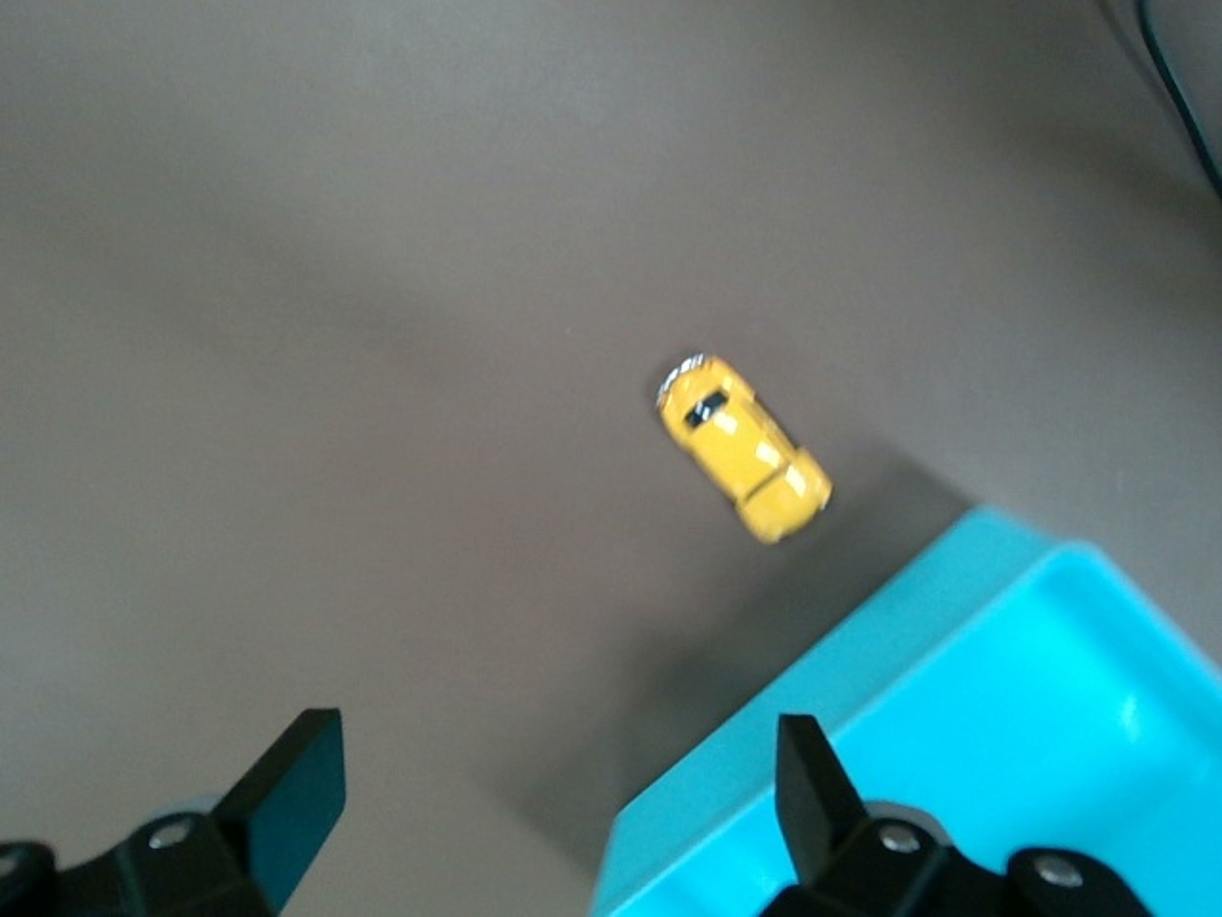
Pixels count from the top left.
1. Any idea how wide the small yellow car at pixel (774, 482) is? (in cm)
Looks like 4.5 centimetres.
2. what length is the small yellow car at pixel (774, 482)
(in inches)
4.4 inches end to end.
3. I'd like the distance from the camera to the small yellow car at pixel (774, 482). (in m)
It's about 0.395 metres away.
